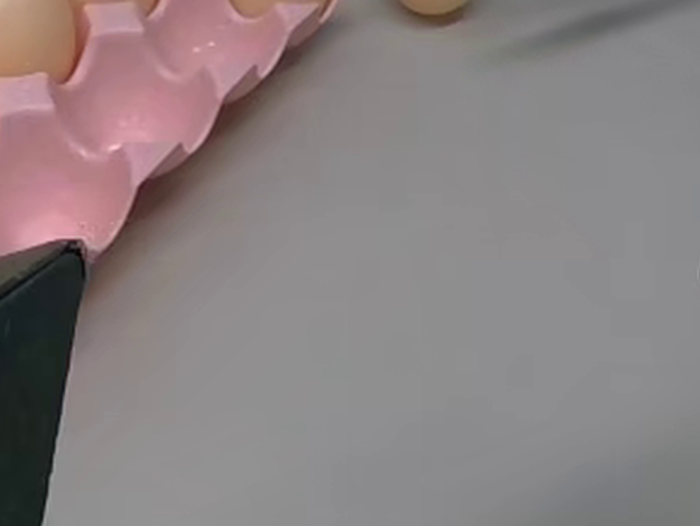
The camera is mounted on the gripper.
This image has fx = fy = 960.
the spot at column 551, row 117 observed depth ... 34.2 cm.
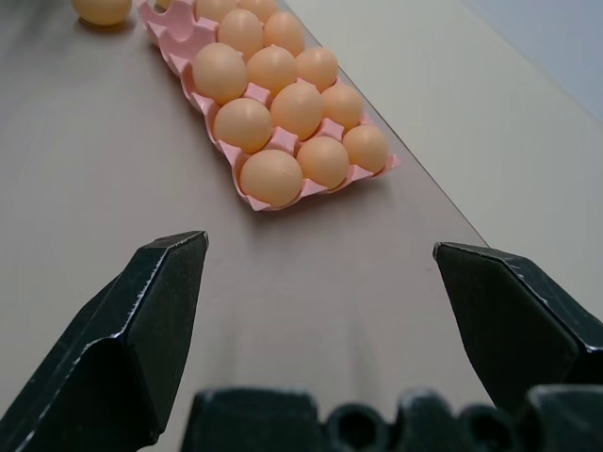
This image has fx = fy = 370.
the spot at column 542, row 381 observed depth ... 6.3 cm.
